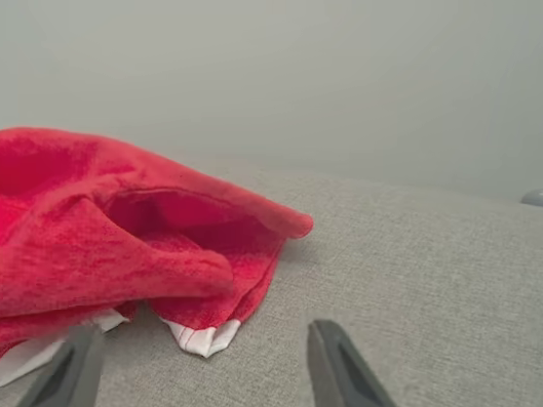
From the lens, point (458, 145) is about 0.599 m away.
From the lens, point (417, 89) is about 0.586 m away.
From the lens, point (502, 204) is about 0.336 m away.
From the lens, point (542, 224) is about 0.313 m away.
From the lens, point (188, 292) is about 0.215 m away.
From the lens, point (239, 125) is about 0.698 m away.
